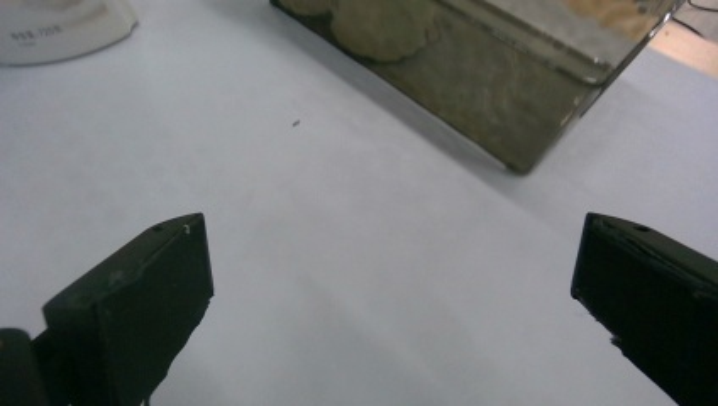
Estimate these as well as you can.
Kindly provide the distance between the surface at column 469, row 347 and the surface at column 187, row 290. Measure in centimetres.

15.1

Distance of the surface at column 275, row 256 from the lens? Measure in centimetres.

20.0

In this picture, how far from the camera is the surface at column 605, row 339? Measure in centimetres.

18.9

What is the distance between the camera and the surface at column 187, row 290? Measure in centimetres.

7.7

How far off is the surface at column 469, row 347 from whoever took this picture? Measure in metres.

0.183

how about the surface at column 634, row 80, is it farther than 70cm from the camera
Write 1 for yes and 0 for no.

0

